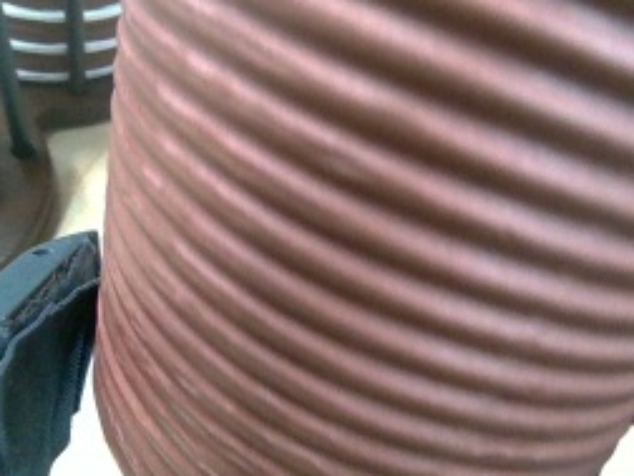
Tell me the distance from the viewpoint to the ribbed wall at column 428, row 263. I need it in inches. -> Its depth is about 1.8in.
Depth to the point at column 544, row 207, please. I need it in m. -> I'd estimate 0.045m.
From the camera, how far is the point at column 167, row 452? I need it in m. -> Maybe 0.061m.
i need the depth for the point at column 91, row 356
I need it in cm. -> Approximately 8.4cm.
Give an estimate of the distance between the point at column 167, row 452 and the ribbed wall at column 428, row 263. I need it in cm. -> That's roughly 3.8cm.
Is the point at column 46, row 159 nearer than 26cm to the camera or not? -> yes
